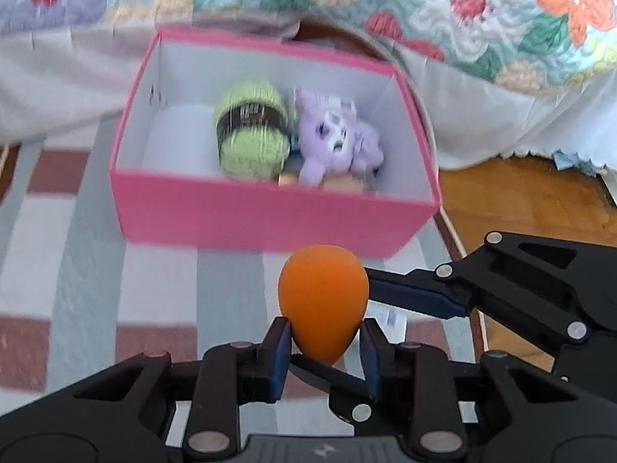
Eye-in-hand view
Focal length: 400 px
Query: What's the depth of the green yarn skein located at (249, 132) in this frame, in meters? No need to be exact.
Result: 0.37 meters
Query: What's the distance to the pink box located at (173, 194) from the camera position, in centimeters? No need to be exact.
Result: 29 centimeters
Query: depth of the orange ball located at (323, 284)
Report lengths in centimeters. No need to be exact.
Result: 15 centimeters
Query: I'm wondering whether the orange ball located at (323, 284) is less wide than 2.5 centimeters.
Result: no
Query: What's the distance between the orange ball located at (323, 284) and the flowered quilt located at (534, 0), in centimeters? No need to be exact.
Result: 39 centimeters
